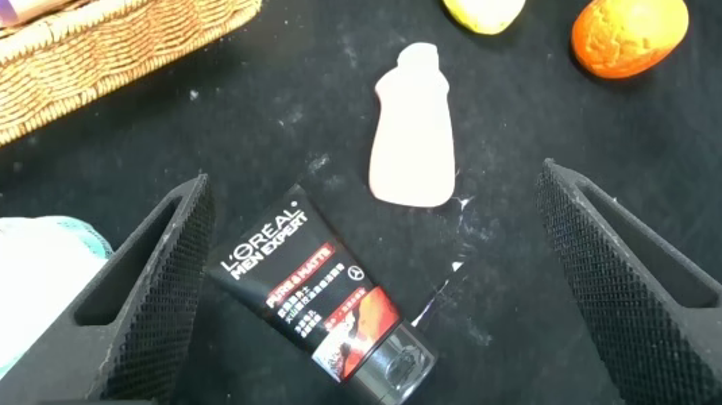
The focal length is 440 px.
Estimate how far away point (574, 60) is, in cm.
37.7
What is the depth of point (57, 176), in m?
0.236
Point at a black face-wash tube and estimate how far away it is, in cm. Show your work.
Pixel: (286, 269)
Endpoints: (253, 227), (400, 404)
Apparent span = √((400 − 253)² + (404 − 227)²) = 230 px
True span ≈ 12.2 cm
Distance from the camera = focal length × true span / apparent span = 440 × 12.2 / 230 = 23.3 cm
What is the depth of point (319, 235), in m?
0.248
